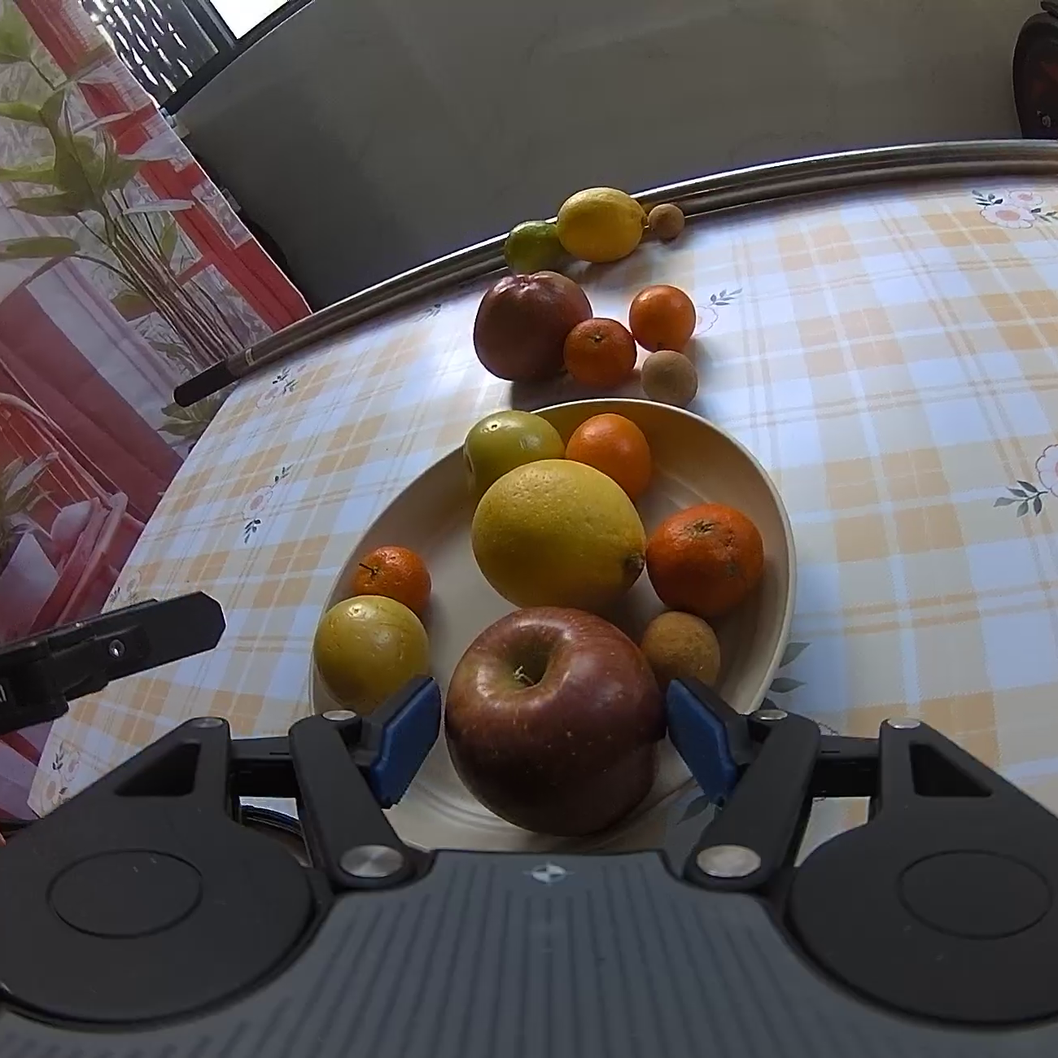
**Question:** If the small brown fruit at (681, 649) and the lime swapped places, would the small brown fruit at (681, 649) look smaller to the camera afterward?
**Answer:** yes

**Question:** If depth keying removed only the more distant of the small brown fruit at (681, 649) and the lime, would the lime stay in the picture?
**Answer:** no

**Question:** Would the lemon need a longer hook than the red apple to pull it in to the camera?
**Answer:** yes

